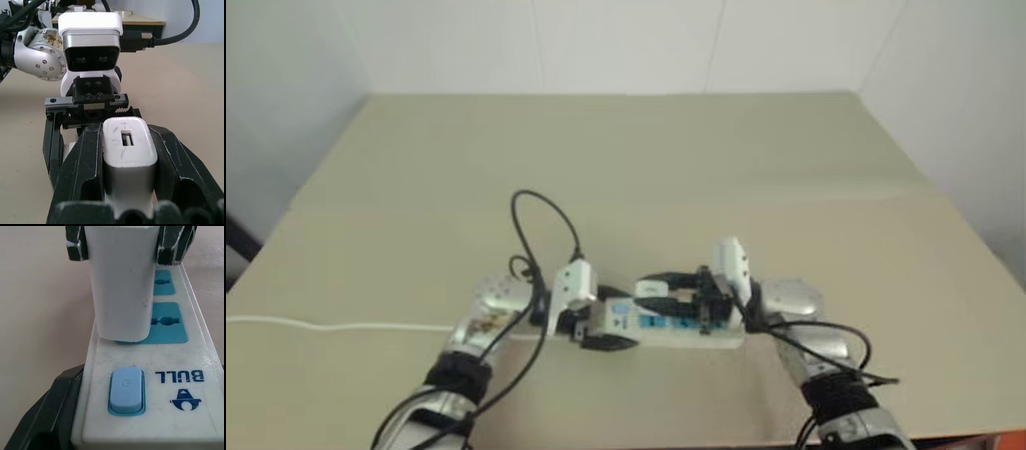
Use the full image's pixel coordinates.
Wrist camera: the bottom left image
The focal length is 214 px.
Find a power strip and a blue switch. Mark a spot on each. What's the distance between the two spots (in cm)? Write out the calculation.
Power strip: pixel (172, 386), depth ≈ 7.7 cm
Blue switch: pixel (127, 391), depth ≈ 7.4 cm
Gap in the image plane ≈ 1.6 cm
Depth gap = 7.7 - 7.4 = 0.3 cm
Distance = √(gap in the image plane² + depth gap²) = √(1.6² + 0.3²) = 1.6 cm
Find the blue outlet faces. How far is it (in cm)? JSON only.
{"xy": [164, 324], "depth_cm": 11.0}
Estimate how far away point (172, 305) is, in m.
0.11
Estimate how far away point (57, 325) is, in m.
0.16
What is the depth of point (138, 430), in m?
0.07
